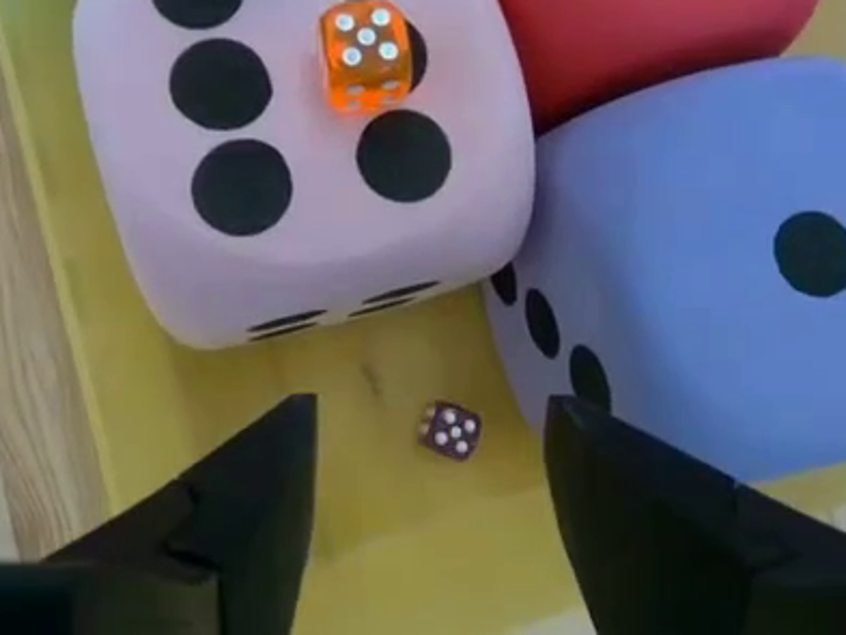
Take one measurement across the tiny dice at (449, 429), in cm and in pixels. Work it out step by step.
Actual size ≈ 1.7 cm
Edge pixels: (422, 420), (479, 439)
Apparent size = √((479 - 422)² + (439 - 420)²) = 60 px
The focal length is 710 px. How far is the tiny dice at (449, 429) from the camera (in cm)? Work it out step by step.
Depth = focal length · actual size / apparent size = 710 · 1.7 / 60 = 20.1 cm
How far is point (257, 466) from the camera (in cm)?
7.9
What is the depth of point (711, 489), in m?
0.073
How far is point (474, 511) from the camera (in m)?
0.199
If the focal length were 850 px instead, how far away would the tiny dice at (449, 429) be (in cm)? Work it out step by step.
Depth = focal length · actual size / apparent size = 850 · 1.7 / 60 = 24.1 cm
